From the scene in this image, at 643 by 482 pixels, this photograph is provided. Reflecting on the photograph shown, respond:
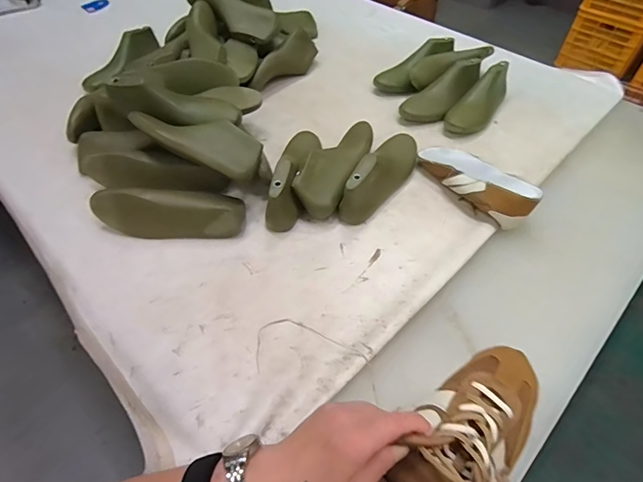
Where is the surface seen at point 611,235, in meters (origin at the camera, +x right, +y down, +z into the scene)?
(0.537, -0.010, 0.743)

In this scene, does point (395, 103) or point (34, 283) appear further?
point (34, 283)

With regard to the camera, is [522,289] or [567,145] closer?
[522,289]

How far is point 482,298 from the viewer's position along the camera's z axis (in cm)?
67.7

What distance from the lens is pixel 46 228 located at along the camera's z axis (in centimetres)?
73.6

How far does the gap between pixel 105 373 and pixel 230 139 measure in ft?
1.486

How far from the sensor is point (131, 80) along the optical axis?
2.525ft

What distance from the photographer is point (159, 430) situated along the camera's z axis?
1.844 feet

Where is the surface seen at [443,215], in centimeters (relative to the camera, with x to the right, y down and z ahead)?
(24.2, -5.1, 79.5)

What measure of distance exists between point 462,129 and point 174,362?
0.809m

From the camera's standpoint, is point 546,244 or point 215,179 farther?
point 215,179

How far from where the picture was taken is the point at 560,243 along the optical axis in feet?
2.418

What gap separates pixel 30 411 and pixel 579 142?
5.809 feet

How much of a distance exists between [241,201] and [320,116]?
35.9cm

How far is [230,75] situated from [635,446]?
991mm

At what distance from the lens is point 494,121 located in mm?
1010

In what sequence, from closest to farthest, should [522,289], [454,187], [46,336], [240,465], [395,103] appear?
[240,465]
[522,289]
[454,187]
[395,103]
[46,336]

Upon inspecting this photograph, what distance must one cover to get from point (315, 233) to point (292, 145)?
9.23 inches

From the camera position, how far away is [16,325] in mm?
1408

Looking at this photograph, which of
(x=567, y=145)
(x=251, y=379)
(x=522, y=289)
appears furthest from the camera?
(x=567, y=145)

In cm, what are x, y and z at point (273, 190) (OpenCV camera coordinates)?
(-8.7, -8.9, 71.7)

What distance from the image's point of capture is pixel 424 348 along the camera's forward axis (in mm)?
620

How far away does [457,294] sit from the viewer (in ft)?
2.216
